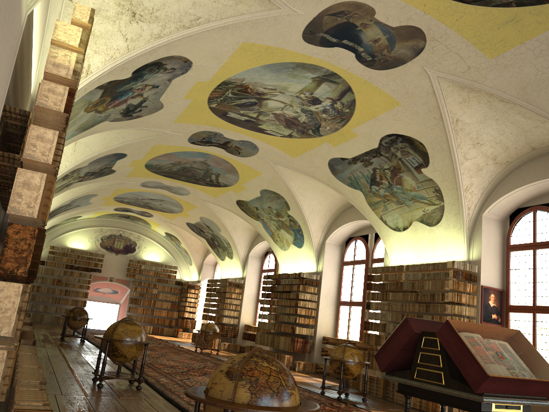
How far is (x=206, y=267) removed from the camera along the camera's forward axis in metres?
34.0

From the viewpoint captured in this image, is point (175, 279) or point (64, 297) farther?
point (175, 279)

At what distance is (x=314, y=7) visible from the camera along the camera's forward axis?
8903 mm

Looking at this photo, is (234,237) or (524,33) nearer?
(524,33)

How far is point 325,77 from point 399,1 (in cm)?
312

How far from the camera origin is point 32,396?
17.8 feet

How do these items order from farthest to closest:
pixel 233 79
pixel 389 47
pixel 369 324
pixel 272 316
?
1. pixel 272 316
2. pixel 369 324
3. pixel 233 79
4. pixel 389 47

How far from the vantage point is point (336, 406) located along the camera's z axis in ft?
35.8

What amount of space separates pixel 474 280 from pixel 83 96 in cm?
1041

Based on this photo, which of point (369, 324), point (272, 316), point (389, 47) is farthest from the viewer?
point (272, 316)

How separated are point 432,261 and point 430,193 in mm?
2137

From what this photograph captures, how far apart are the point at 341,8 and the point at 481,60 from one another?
9.97 ft

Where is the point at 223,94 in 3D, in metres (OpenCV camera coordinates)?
(-1.33, -2.93, 12.73)

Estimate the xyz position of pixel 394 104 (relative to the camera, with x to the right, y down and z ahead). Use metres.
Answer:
(2.93, -2.48, 11.86)

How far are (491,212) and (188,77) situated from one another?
8788 millimetres

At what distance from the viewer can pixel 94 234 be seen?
33.0 meters

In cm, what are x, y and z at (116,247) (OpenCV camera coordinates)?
(-1092, 288, 3349)

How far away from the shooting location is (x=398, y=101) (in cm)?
1168

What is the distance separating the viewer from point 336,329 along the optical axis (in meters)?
19.5

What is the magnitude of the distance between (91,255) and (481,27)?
2868 centimetres

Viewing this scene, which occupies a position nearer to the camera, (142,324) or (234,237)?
(234,237)

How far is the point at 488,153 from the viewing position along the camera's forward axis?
1228 cm

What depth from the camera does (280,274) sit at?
69.1 feet
